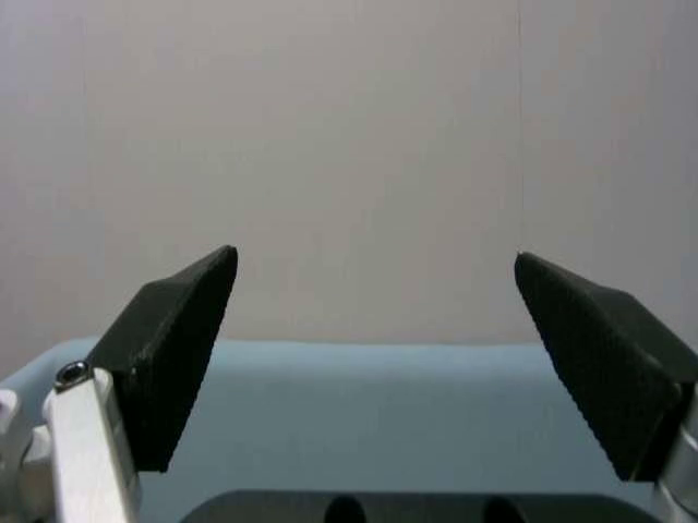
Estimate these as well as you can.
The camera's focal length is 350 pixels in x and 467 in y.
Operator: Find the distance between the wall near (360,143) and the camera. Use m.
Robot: 0.79 m.
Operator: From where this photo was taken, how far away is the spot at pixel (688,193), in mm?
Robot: It's about 693 mm away.
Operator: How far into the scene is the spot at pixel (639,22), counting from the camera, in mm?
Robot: It's 692 mm away.
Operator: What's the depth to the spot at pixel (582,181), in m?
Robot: 0.73 m or so.
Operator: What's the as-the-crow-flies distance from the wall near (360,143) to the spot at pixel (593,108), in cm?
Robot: roughly 48 cm
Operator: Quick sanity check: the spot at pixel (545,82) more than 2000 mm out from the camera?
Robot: Nope.
